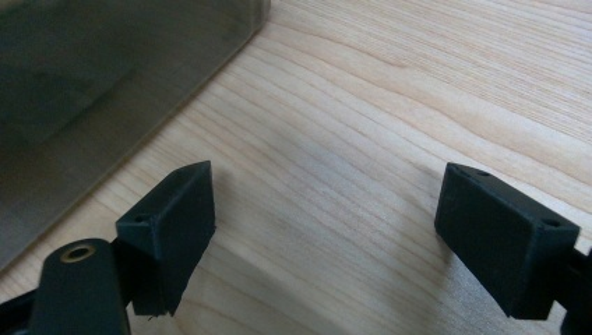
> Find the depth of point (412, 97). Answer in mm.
129 millimeters.
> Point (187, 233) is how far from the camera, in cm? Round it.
7 centimeters.
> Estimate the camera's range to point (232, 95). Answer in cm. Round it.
13 centimeters.
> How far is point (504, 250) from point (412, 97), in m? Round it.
0.08 meters.
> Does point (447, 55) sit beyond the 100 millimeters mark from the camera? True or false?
True.
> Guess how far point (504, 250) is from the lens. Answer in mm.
67 millimeters.
